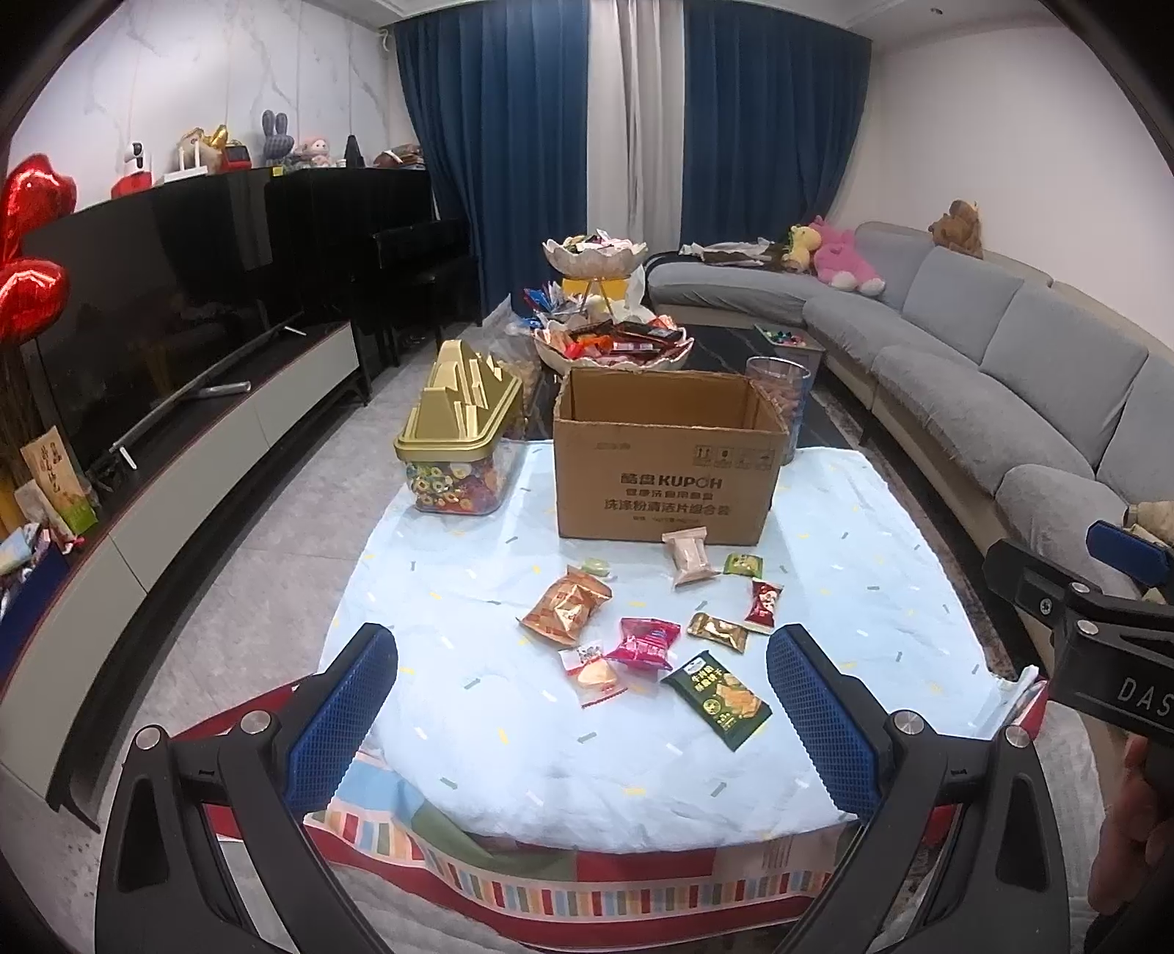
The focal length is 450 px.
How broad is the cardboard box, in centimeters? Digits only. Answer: 22.8
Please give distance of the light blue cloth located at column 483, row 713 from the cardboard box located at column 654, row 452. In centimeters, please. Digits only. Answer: 28.6
